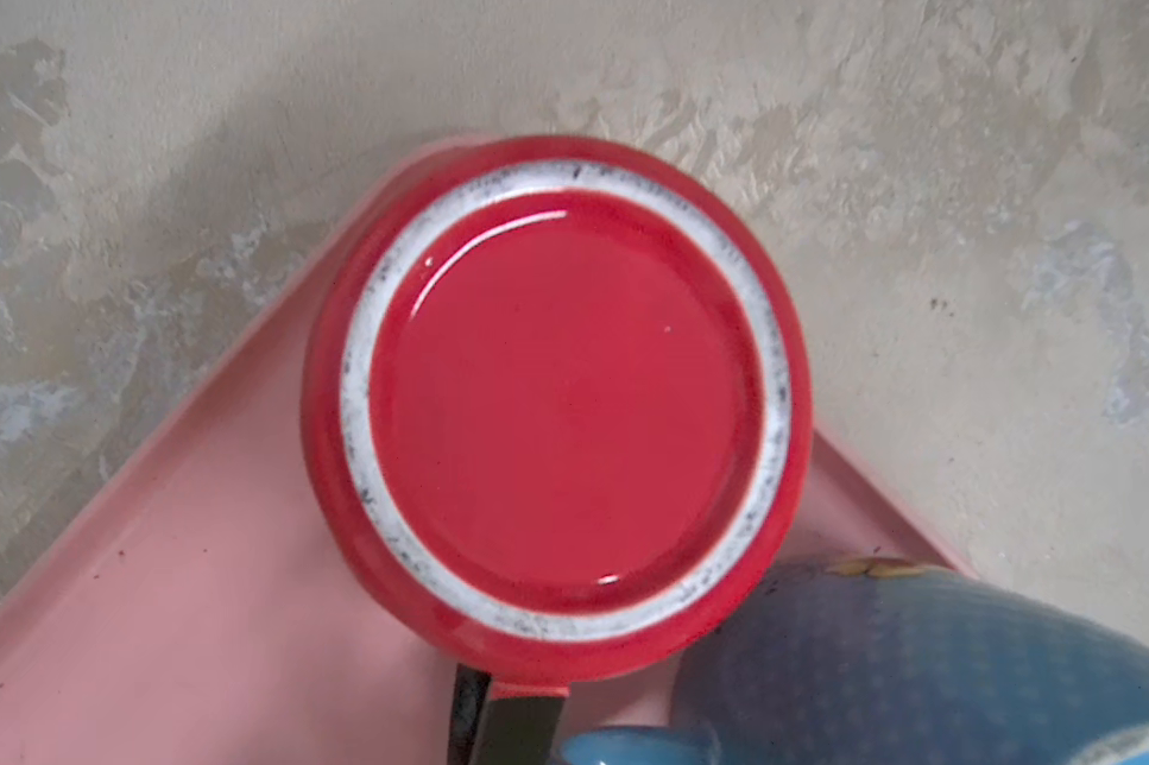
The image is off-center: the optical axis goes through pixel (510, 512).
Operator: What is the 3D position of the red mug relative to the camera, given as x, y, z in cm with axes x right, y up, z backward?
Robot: [1.4, 1.1, -12.4]
